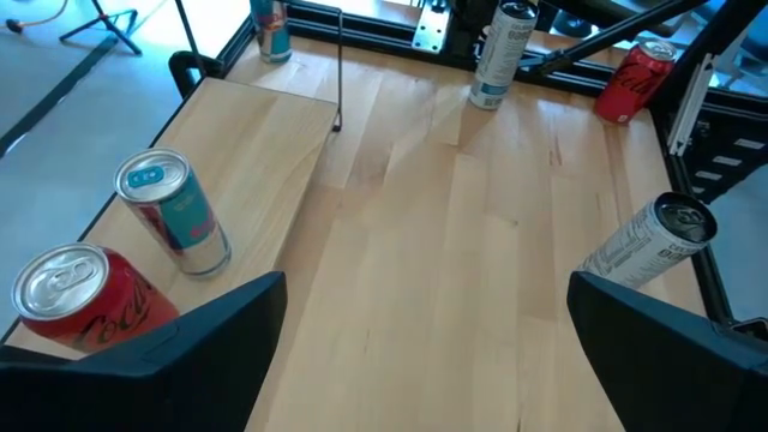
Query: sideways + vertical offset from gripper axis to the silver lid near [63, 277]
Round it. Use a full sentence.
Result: The gripper should go 22 cm to the left and 6 cm down.
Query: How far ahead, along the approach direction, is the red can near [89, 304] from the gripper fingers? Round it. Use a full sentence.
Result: The remaining forward travel before the fingers are even with the red can near [89, 304] is 11 cm.
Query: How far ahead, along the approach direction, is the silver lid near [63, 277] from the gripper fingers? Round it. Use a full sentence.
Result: The remaining forward travel before the fingers are even with the silver lid near [63, 277] is 12 cm.
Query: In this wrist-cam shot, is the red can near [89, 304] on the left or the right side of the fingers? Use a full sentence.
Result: To line up with the red can near [89, 304], the gripper must shift left.
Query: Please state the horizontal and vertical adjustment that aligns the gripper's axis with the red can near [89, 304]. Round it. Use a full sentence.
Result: Move the gripper 20 cm to the left and 8 cm down.
